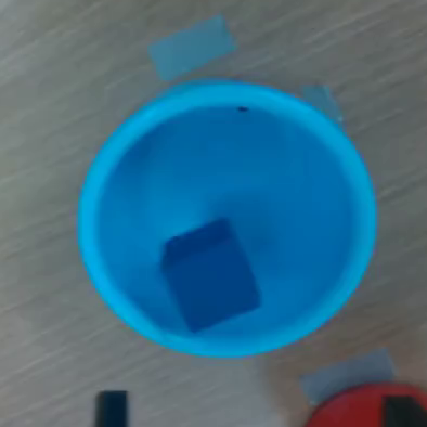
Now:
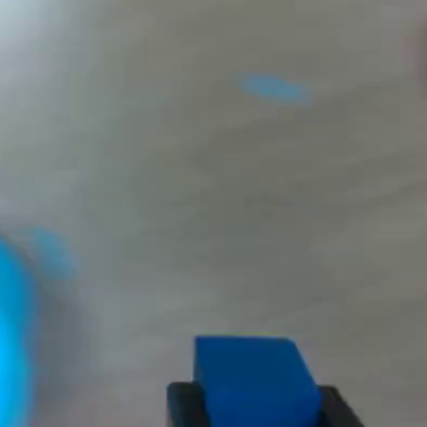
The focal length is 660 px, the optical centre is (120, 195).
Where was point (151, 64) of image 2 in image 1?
out of view
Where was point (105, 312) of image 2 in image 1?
[383, 168]
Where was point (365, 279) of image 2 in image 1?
out of view
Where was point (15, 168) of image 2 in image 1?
[278, 20]
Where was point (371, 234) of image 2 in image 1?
out of view
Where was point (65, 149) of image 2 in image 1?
out of view
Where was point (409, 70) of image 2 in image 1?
out of view
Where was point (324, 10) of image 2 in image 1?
out of view
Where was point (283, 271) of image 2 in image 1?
out of view
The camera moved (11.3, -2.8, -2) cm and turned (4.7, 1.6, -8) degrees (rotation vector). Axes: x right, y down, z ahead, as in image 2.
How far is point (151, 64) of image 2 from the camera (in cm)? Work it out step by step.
Same point in image 1: out of view, so can't triangulate
Depth ≈ 28.5 cm
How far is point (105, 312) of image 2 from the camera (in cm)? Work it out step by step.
Same point in image 1: (383, 168)
Lens distortion: small
With the camera's turn undone = (383, 168) rotated by (-4.7, -1.6, 8) degrees = (360, 257)
Shift in x = 360 − 105 = 255 px
Pixels from centre = 360 − 120 = 240 px
Depth = (focal length × move right − pixels from centre × move ahead) / shift = (660 × 11.3 − 240 × (-2)) / 255 = (7458 − (-480)) / 255 = 7938 / 255 = 31.1 cm
